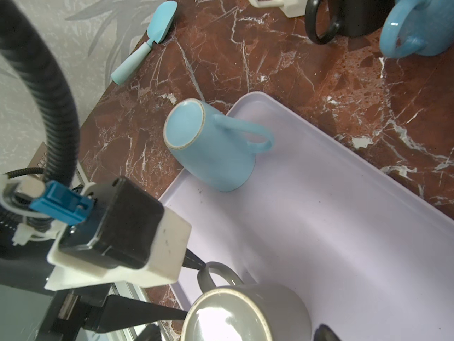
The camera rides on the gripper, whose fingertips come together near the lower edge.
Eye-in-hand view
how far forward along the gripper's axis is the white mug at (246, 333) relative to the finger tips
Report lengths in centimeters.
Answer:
4.5
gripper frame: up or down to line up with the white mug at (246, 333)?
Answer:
down
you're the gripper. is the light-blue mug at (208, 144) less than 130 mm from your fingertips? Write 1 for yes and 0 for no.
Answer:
0
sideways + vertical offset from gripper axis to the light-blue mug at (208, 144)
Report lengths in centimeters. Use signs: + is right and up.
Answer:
(-2.4, 2.1)
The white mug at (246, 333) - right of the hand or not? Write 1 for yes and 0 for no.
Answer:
1
